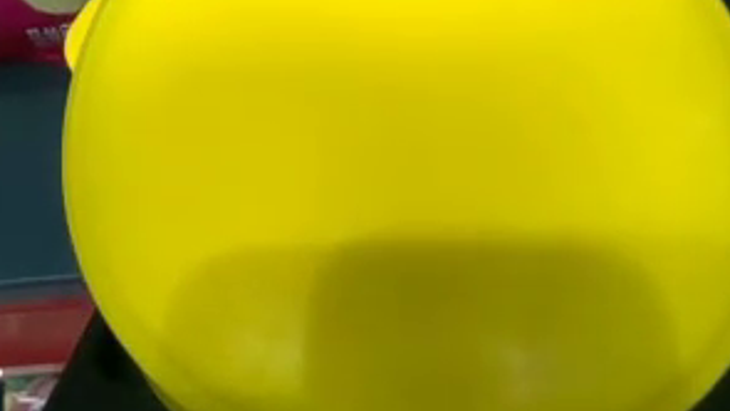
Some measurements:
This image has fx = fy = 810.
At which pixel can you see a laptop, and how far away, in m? No laptop visible.
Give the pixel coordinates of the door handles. Not in this picture.
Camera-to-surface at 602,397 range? About 0.066 m.
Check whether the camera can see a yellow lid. Yes.
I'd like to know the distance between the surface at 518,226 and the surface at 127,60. About 0.037 m.
